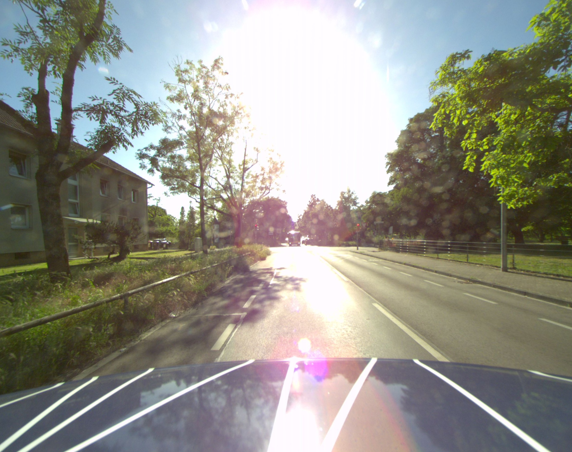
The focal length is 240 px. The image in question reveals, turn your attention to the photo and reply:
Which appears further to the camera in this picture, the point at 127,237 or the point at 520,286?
the point at 127,237

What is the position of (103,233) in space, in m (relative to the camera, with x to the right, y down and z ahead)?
(-9.78, 0.43, 13.14)

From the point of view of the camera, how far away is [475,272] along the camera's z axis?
10.2 metres

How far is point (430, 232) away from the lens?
21.2 meters

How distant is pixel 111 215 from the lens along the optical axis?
20.2 metres

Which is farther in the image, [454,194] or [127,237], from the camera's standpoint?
[454,194]

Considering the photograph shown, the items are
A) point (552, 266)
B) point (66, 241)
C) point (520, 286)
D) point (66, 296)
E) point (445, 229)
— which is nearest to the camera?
point (66, 296)

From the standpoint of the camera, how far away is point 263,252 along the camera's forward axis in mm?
19271

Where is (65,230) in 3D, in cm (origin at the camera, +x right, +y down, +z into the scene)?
(-1395, 34, 1567)

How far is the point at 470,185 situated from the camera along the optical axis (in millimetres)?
18403

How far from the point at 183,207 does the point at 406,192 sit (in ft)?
79.0

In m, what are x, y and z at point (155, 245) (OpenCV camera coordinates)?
(-15.18, 2.39, 28.41)

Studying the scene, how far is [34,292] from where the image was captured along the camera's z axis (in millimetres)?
4625

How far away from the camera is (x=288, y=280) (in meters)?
9.12

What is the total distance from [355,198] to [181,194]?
50764 mm

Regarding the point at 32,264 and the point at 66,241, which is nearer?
the point at 32,264

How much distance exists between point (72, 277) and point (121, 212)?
18006 mm

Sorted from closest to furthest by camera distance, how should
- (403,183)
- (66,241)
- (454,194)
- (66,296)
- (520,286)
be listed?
(66,296)
(520,286)
(66,241)
(454,194)
(403,183)

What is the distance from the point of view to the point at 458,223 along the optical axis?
54.7ft

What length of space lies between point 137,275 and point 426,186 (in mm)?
24174

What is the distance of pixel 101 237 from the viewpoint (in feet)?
43.5

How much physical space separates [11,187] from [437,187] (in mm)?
32848

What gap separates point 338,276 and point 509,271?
7.07 m
